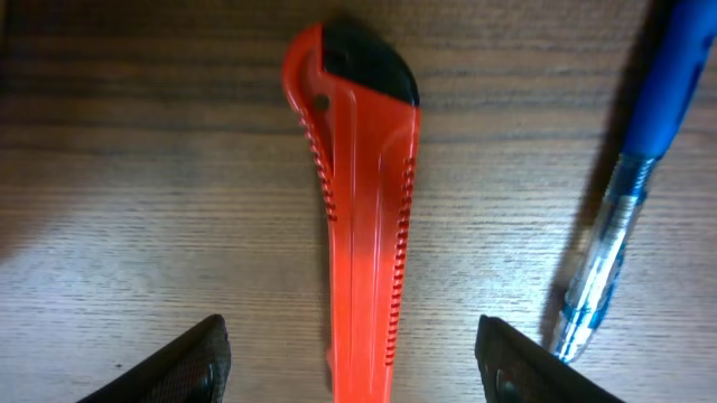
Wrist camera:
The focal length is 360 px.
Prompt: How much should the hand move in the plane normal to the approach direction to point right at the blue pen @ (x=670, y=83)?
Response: right 8.7 cm, up 5.9 cm

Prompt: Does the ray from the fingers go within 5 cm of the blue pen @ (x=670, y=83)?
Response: no

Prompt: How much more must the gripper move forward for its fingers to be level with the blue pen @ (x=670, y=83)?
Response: 3.2 cm

